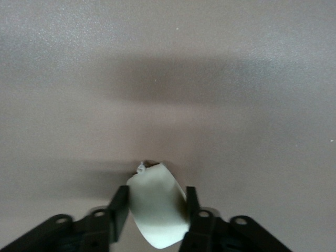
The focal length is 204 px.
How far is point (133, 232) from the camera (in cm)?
18.1
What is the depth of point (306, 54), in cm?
15.2
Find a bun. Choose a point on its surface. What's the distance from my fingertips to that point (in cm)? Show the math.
Where the fingertips would meet: at (156, 205), depth ≈ 16.4 cm
Bun: at (157, 207), depth ≈ 13.7 cm
Forward = object depth - fingertip depth = 13.7 - 16.4 = -2.7 cm
Right of the fingertips ≈ 0.2 cm
Down from the fingertips ≈ -0.8 cm
Total distance = sqrt(forward^2 + right^2 + down^2) = sqrt((-2.7)^2 + 0.2^2 + (-0.8)^2) = 2.8 cm
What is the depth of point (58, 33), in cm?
12.8
